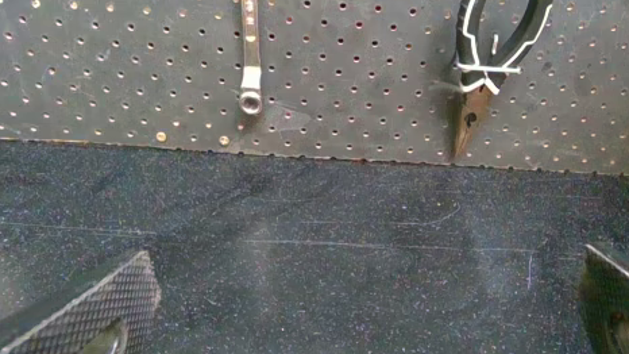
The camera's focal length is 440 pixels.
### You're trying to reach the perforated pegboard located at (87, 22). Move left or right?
left

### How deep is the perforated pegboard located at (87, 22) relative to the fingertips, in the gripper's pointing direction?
23.2 cm more.

